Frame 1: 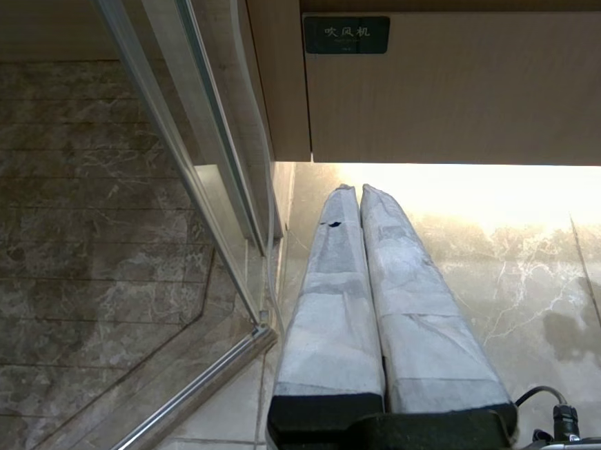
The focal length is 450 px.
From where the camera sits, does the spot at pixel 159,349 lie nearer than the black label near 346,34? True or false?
false
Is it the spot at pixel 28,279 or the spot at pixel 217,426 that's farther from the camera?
spot at pixel 28,279
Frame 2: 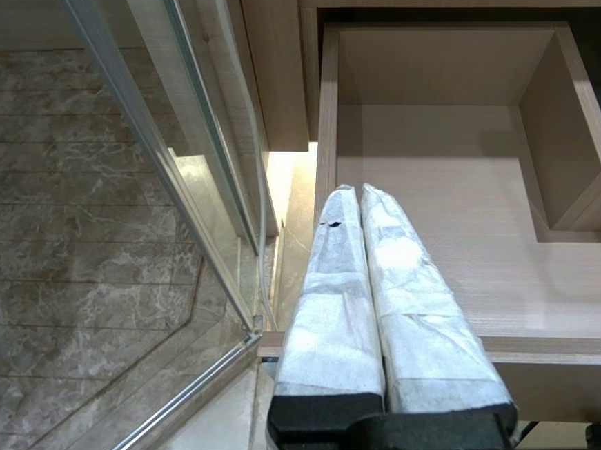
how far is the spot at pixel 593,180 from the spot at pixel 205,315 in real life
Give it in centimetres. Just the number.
54.1
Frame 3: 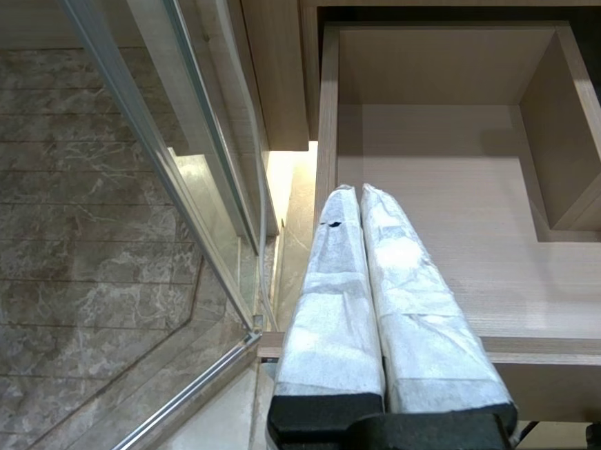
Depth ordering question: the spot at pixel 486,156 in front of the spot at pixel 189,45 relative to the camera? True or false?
false
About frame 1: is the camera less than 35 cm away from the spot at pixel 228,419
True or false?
false
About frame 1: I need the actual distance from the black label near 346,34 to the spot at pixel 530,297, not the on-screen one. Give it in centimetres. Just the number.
54.5
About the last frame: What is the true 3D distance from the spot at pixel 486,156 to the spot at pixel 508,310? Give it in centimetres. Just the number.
19.6
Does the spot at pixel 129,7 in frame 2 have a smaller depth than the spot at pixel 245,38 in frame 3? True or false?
true
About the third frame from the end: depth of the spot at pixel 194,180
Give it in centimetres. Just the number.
39.2
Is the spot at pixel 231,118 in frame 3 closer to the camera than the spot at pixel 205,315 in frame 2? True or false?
true
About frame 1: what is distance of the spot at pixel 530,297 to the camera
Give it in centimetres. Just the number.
75.4
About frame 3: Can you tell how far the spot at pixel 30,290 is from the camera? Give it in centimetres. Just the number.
73.2
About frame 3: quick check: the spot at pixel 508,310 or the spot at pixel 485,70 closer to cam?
spot at pixel 508,310
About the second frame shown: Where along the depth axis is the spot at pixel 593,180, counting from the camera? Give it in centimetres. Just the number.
40.8
